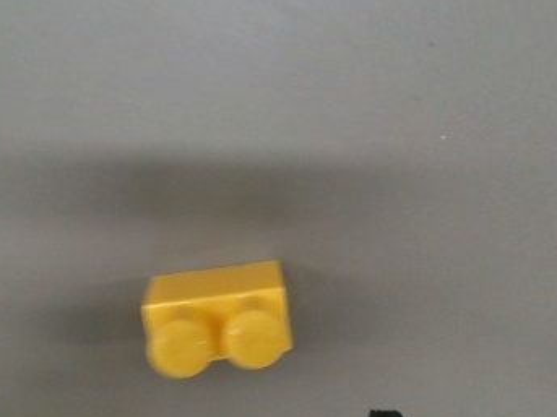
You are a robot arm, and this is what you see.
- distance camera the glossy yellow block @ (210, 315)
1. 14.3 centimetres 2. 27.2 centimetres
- 2.
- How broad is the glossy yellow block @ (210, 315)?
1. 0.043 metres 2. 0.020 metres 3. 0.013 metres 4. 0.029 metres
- 1.
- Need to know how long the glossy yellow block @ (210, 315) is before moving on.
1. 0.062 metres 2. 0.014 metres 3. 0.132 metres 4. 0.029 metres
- 1.
